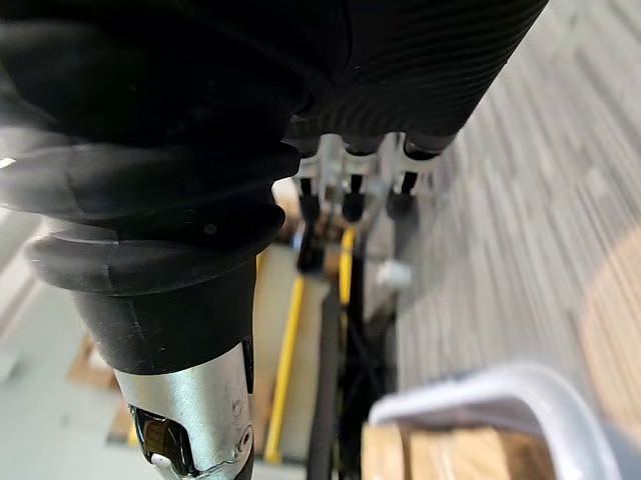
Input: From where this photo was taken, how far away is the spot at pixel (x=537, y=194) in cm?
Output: 89.5 centimeters
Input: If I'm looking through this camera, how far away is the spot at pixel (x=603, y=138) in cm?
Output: 72.2 centimeters
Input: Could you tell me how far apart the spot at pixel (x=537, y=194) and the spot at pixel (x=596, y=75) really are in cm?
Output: 32.9 centimeters
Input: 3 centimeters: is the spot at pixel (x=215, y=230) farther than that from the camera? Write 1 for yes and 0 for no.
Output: 1
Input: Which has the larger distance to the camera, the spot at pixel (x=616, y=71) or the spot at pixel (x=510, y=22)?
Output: the spot at pixel (x=616, y=71)
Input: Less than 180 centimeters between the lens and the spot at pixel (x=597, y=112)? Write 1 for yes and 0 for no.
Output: 1
